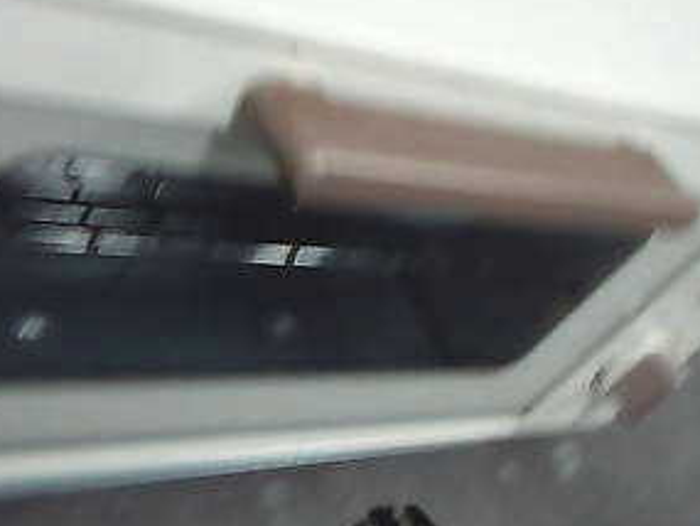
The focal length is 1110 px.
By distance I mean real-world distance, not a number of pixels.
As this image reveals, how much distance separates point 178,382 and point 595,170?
0.137 metres

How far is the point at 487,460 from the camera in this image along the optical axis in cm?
48.7

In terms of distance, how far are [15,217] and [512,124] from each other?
121mm

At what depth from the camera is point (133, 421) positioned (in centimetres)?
34.1

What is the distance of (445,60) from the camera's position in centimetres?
25.7

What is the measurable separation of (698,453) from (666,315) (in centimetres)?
18.6

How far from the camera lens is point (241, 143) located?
0.251 meters

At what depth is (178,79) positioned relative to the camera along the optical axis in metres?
0.227

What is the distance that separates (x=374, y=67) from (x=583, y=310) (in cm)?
18.2

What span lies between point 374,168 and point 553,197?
5.9 cm

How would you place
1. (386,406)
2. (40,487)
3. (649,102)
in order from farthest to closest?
(386,406), (40,487), (649,102)

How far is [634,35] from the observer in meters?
0.329

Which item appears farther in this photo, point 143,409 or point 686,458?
point 686,458

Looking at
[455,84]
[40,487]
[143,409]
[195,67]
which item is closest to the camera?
[195,67]

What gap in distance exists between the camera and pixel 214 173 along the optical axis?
25.8 centimetres

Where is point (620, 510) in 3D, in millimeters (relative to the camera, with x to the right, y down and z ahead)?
(126, 115, 511)

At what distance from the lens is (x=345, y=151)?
0.231 m

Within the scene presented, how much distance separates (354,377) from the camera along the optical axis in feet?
1.237

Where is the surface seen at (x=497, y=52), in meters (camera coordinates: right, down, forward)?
(0.036, -0.051, 0.271)

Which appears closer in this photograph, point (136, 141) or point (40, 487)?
point (136, 141)

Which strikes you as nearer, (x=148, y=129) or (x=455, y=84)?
(x=148, y=129)

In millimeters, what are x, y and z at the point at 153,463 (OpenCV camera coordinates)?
(-63, 65, 359)

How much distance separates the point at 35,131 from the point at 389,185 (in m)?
0.072
